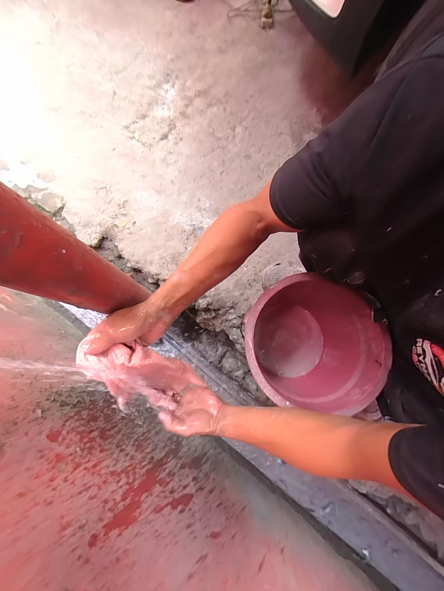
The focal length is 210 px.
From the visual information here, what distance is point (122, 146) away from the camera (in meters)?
0.805

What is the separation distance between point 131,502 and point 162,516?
7.2 centimetres

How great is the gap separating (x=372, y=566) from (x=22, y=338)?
1.616 m

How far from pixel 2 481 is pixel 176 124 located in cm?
109.2

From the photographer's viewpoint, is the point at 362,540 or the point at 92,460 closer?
the point at 92,460

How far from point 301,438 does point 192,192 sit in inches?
29.09

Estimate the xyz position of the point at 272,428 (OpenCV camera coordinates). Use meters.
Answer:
(0.084, 0.223, 0.359)

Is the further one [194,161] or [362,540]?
[362,540]

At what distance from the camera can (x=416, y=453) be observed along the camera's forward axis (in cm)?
21.3

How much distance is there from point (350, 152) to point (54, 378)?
0.739 m

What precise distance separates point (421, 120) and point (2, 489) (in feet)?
1.975

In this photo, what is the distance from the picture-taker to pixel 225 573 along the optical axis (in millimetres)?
411

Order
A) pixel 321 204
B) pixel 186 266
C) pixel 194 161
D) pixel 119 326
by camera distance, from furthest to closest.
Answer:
pixel 194 161, pixel 186 266, pixel 119 326, pixel 321 204

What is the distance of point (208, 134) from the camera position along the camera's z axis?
2.672 feet

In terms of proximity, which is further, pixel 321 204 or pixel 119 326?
pixel 119 326

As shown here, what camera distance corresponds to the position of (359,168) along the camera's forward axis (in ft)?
0.598

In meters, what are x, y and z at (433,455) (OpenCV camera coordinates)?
(0.198, 0.150, 0.201)

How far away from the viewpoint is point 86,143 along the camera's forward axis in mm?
834

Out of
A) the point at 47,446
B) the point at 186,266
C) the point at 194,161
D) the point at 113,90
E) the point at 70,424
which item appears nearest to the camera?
the point at 186,266

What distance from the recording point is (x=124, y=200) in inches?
29.10

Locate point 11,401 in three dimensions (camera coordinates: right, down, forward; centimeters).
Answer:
(-41.3, 20.9, 42.0)

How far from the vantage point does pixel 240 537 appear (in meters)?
0.523

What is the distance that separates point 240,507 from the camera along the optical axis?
24.97 inches
